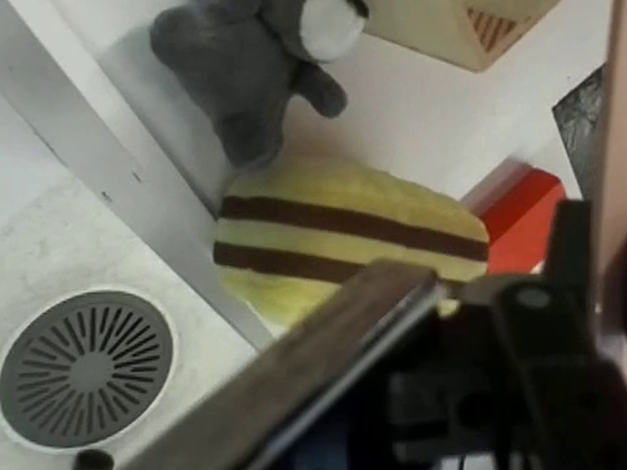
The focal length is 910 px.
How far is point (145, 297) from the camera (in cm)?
117.1
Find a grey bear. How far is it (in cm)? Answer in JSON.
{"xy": [272, 20], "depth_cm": 24.5}
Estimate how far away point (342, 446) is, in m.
0.100
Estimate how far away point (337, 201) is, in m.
0.256
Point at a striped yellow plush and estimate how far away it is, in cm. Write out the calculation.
Location: (322, 217)
Opposite edges: (214, 260), (455, 201)
Span in pixels = √((455 − 214)² + (260 − 201)²) = 248 px
Physical span ≈ 7.5 cm
Distance from the camera = focal length × physical span / span in pixels = 910 × 7.5 / 248 = 27.5 cm
